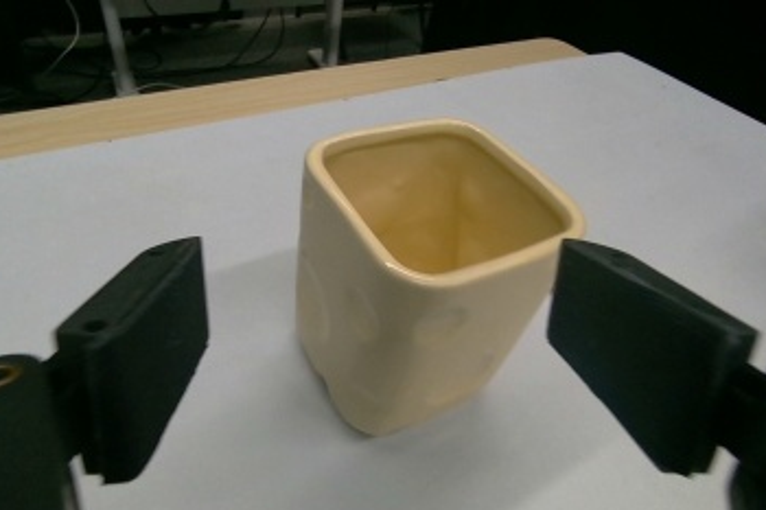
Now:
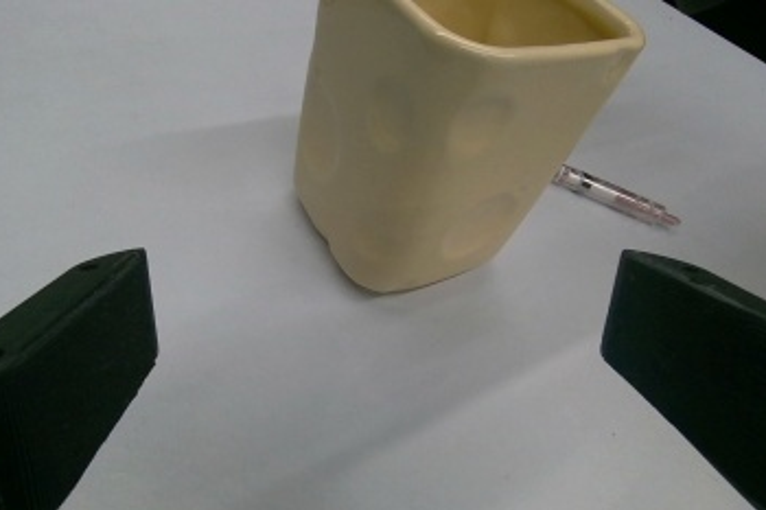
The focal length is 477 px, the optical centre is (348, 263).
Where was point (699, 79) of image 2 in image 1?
[695, 153]
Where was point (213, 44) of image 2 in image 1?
[223, 180]
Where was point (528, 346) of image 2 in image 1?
[520, 478]
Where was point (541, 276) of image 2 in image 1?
[533, 399]
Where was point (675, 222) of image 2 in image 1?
hidden
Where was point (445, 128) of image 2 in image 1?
[408, 332]
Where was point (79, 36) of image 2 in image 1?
[107, 187]
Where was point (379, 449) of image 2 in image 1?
out of view
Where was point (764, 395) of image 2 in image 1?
on the gripper
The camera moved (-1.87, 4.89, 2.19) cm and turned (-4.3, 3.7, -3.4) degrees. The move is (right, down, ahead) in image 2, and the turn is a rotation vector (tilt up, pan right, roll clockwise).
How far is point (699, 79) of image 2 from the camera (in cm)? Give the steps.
Same point in image 1: (695, 153)
Lens distortion: small
Corrected for the turn = (695, 153) rotated by (4.3, -3.7, 3.4) degrees = (662, 140)
Parallax in y = 140 − 79 = 61 px
Pixels from centre = 140 − 263 = -123 px
Depth = (focal length × move down − pixels from centre × move ahead) / parallax = (477 × 4.89 − (-123) × 2.19) / 61 = (2332.53 − (-269.37)) / 61 = 2601.9 / 61 = 42.7 cm
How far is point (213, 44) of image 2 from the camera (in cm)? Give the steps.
Same point in image 1: (223, 180)
Lens distortion: small
Corrected for the turn = (223, 180) rotated by (4.3, -3.7, 3.4) degrees = (194, 132)
Parallax in y = 132 − 44 = 88 px
Pixels from centre = 132 − 263 = -131 px
Depth = (focal length × move down − pixels from centre × move ahead) / parallax = (477 × 4.89 − (-131) × 2.19) / 88 = (2332.53 − (-286.89)) / 88 = 2619.42 / 88 = 29.8 cm
